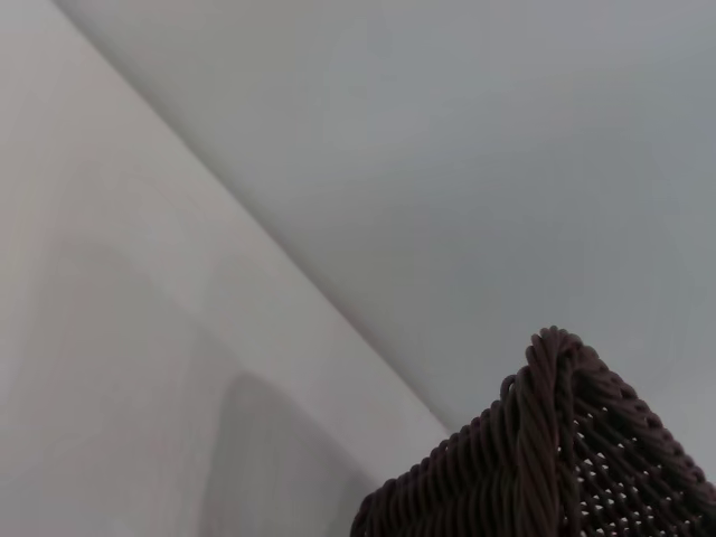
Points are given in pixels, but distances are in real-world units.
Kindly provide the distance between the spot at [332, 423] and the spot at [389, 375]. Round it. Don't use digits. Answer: twelve centimetres
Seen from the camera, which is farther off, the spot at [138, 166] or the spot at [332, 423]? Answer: the spot at [332, 423]
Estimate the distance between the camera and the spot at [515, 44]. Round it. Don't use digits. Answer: thirty-five centimetres
